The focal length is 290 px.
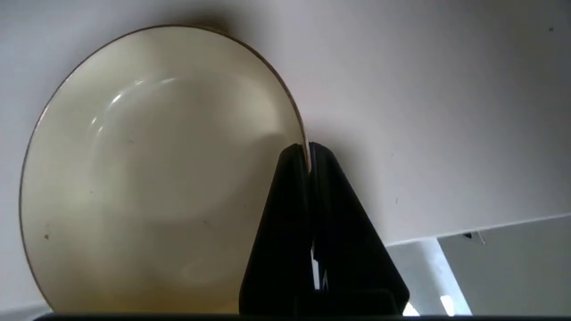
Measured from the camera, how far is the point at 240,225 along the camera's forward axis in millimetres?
168

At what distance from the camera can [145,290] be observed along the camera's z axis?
0.165 metres

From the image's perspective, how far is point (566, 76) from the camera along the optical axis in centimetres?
15.0

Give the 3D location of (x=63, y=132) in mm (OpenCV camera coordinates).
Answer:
(-126, -16, 165)

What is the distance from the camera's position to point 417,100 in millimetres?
162

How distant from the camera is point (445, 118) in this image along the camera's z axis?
158 mm

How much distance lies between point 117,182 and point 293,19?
0.148 metres

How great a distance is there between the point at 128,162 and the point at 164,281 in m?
0.074

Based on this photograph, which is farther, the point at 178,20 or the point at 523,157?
the point at 178,20

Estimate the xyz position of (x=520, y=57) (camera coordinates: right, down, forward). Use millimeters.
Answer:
(129, -57, 157)

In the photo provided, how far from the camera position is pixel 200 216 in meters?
0.174

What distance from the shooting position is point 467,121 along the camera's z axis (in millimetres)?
156

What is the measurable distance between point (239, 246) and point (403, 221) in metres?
0.091

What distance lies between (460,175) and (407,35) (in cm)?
8.6

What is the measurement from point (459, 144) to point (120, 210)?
0.653 ft

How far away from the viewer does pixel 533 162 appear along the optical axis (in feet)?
0.483

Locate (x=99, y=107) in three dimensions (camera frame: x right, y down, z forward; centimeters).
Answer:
(-10.9, -3.2, 17.1)

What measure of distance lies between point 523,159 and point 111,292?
0.233 meters

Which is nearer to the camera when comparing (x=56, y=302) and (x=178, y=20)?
(x=56, y=302)

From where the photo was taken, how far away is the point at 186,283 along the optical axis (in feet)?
0.545
